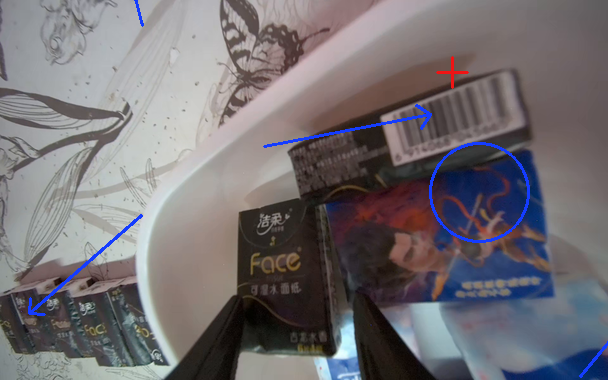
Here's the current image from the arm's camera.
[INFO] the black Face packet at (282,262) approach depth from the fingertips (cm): 0.7
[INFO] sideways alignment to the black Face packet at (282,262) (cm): left by 0.8
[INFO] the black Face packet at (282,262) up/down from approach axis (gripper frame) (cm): up by 1.8
